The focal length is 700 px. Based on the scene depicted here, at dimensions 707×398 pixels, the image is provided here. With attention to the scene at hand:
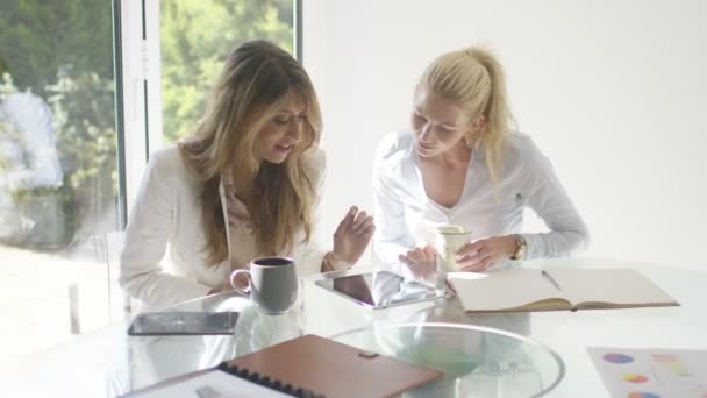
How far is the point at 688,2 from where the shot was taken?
8.34ft

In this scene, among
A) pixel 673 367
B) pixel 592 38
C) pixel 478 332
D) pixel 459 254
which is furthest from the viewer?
pixel 592 38

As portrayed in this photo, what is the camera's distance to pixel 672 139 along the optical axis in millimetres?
2646

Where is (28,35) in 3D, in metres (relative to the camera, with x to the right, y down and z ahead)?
(-1.05, -0.53, 2.25)

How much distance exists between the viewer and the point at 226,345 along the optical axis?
1159 millimetres

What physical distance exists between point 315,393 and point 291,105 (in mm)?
949

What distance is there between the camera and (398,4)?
329cm

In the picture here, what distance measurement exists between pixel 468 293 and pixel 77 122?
5.46 ft

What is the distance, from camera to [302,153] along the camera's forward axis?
190cm

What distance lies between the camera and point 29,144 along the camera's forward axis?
2.31 m

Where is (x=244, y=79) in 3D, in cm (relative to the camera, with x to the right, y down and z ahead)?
(-26, -29, 167)

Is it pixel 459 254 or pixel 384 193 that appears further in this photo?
pixel 384 193

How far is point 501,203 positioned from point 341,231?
562mm

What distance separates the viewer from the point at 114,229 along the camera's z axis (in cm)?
266

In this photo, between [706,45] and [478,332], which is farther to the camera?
[706,45]

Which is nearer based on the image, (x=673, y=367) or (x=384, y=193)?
(x=673, y=367)

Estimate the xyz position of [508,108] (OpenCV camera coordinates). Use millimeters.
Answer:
(466, -271, 2092)

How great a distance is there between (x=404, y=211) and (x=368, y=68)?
56.6 inches

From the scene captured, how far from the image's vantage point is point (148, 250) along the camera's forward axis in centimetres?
164

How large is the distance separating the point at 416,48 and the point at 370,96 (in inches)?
13.6

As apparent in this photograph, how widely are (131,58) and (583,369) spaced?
2085mm

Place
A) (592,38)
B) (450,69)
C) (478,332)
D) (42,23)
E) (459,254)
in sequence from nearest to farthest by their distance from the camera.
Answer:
(478,332) < (459,254) < (450,69) < (42,23) < (592,38)

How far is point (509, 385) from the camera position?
1.02m
